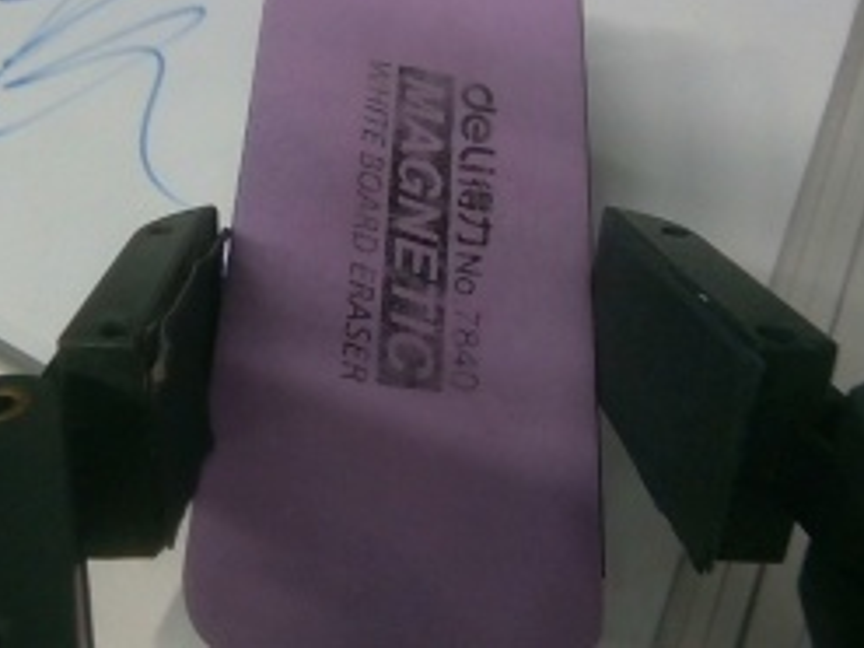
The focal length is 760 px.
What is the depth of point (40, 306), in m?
0.19
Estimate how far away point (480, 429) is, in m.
0.09
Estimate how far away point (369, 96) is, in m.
0.10
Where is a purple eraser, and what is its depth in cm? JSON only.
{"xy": [397, 530], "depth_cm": 8.3}
